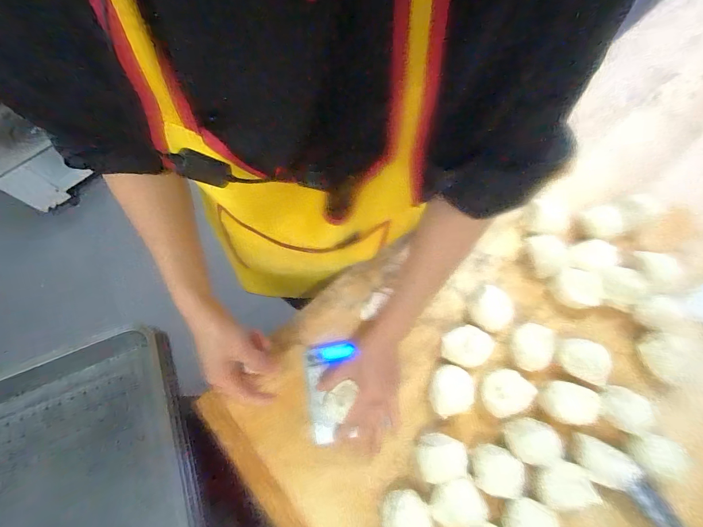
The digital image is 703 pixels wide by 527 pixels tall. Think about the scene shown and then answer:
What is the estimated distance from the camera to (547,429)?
1.310 feet

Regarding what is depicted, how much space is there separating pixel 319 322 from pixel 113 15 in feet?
1.356

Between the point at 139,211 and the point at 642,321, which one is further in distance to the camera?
the point at 642,321

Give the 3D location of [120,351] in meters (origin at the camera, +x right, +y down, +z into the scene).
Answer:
(-0.368, 0.140, 0.515)

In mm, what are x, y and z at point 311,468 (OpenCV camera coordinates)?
(-54, 274, 430)

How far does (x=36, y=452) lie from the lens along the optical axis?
18.66 inches

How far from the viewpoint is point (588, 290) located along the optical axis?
1.562ft

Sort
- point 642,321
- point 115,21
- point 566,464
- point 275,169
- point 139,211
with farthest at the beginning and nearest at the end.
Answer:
1. point 642,321
2. point 566,464
3. point 139,211
4. point 275,169
5. point 115,21

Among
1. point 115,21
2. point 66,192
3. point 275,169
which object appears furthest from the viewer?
point 66,192

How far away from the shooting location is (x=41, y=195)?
1.462m

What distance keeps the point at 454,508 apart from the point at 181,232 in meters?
0.462

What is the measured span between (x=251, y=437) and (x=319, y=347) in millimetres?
153

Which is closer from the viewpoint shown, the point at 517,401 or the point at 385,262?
the point at 517,401

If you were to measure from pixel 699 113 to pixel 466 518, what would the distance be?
2.747 feet

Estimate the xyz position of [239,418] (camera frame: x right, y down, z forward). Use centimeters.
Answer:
(-16.0, 22.1, 46.0)

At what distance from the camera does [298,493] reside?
0.422 meters

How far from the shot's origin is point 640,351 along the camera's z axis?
44.9 cm

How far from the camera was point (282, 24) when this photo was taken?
0.567 ft

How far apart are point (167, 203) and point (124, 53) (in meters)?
0.208

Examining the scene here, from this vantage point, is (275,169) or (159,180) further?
(159,180)

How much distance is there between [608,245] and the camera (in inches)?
19.59

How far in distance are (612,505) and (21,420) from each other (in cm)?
82.5

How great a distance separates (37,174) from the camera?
1.413 metres
